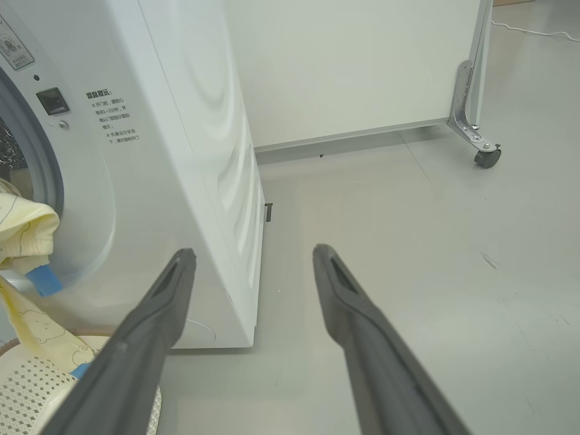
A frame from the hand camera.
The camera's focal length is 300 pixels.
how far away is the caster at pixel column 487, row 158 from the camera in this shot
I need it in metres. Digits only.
0.849
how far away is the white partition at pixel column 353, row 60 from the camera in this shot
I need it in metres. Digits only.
0.812
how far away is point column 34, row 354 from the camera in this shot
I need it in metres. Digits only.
0.460
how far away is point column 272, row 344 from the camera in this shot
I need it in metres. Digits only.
0.549
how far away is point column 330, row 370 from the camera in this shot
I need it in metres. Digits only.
0.507
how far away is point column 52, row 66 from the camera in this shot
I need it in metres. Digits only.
0.228
